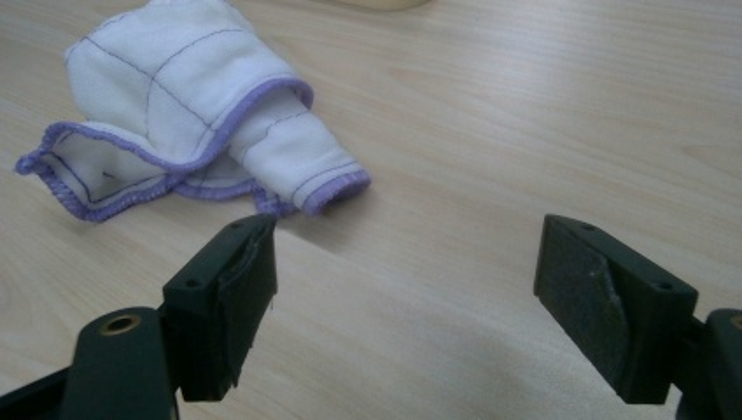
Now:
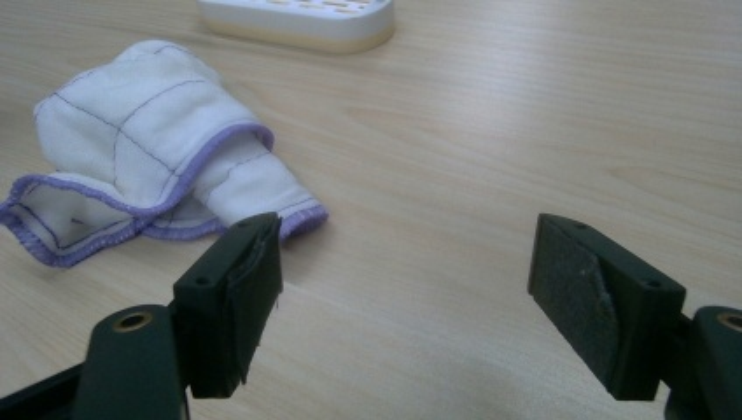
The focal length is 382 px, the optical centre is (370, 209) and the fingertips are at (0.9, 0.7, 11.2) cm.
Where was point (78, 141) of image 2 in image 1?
[110, 89]
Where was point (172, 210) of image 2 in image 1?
[206, 168]
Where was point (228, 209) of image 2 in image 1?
[265, 169]
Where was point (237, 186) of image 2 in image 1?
[275, 145]
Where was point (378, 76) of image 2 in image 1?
[425, 35]
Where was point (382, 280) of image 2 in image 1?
[427, 254]
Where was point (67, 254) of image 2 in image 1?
[98, 209]
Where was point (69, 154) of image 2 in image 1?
[100, 103]
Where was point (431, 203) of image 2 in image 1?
[481, 175]
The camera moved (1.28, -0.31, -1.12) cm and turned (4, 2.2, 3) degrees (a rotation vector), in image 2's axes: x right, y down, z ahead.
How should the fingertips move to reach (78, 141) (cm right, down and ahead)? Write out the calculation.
In image 1: (110, 89)
Lens distortion: small
Without the rotation = (110, 89) rotated by (-4, -2.2, -3) degrees = (88, 129)
Disparity in y = 129 − 141 = -12 px
Pixels from centre = 129 − 209 = -80 px
Depth = (focal length × move down − pixels from centre × move ahead) / disparity = (382 × (-0.31) − (-80) × (-1.12)) / (-12) = (-118.42 − 89.6) / (-12) = -208.02 / (-12) = 17.3 cm
Right of the camera ≈ -13.4 cm
Down from the camera ≈ -3.1 cm
From the fingertips = (right, down, depth) − fingertips = (-13.4, -3.1, 17.3) − (0.9, 0.7, 11.2) = (-14.3, -3.8, 6.1) cm
Is that point where the fingertips would close? no
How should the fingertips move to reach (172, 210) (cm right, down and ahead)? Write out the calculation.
In image 1: (206, 168)
Lens distortion: small
Without the rotation = (206, 168) rotated by (-4, -2.2, -3) degrees = (188, 203)
Disparity in x = 188 − 172 = 16 px
Pixels from centre = 188 − 370 = -182 px
Depth = (focal length × move right − pixels from centre × move ahead) / disparity = (382 × 1.28 − (-182) × (-1.12)) / 16 = (488.96 − 203.84) / 16 = 285.12 / 16 = 17.8 cm
Right of the camera = (x − centre x) × depth / focal length = (172 − 370) × 17.8 / 382 = -9.2 cm
Down from the camera = (y − centre y) × depth / focal length = (210 − 209) × 17.8 / 382 = 0.0 cm
From the fingertips = (right, down, depth) − fingertips = (-9.2, 0.0, 17.8) − (0.9, 0.7, 11.2) = (-10.1, -0.7, 6.6) cm
Is that point where the fingertips would close? no
